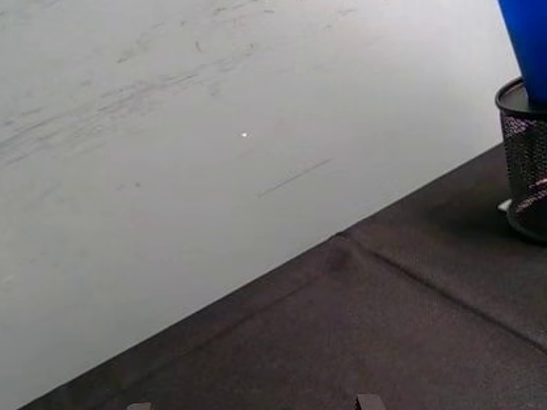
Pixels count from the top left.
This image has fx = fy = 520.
Measured from the camera, the spot at (449, 110) is 31.8 in away.
Of the two, the spot at (42, 122) and the spot at (433, 21), the one nearest the camera is the spot at (42, 122).
The spot at (459, 298) and the spot at (350, 313) sit about 2.9 in from each other.
